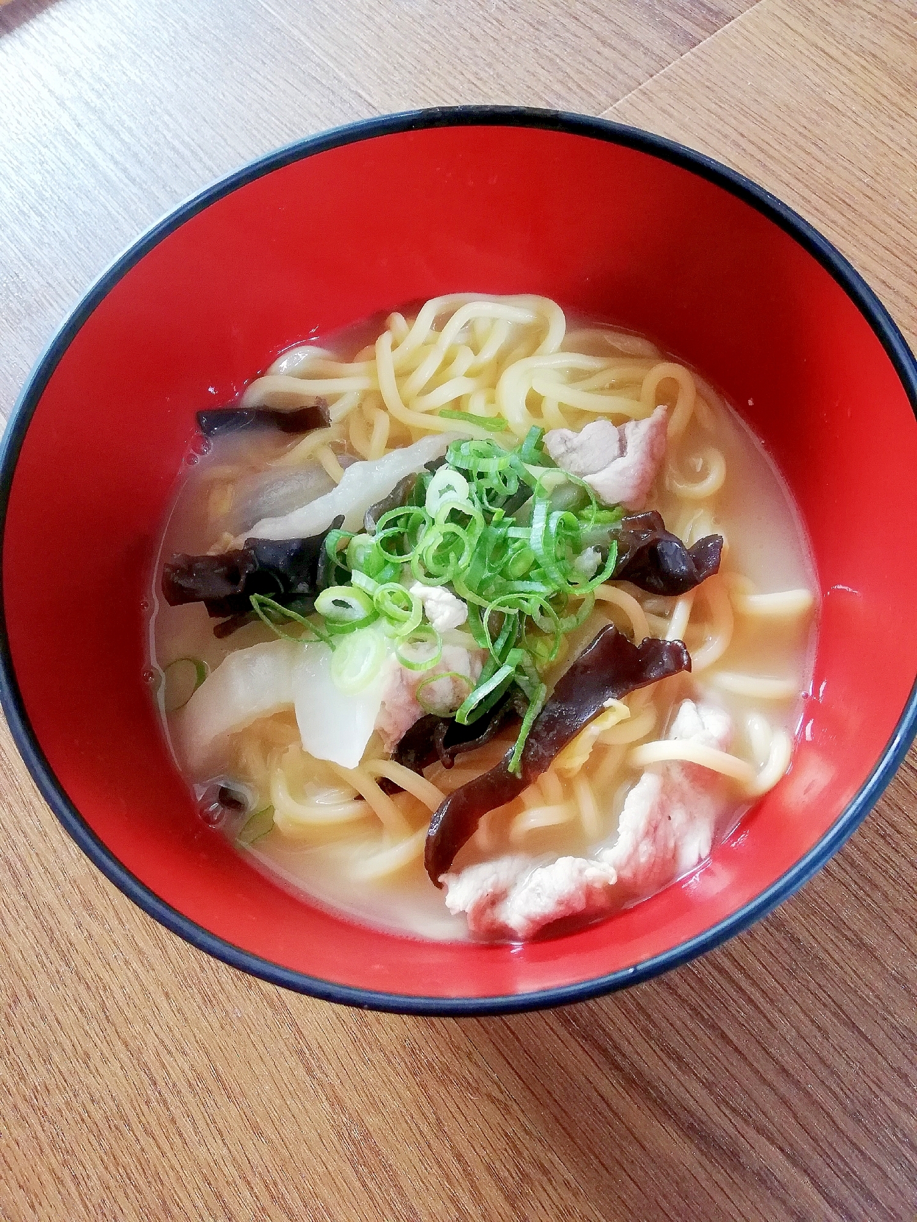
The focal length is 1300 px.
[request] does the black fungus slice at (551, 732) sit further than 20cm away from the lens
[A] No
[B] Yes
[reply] B
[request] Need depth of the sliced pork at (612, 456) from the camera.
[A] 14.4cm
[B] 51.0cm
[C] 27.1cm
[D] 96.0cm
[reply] C
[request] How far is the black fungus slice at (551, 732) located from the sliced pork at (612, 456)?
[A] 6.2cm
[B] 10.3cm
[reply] A
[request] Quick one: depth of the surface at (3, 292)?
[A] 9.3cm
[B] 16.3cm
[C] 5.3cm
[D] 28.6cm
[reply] D
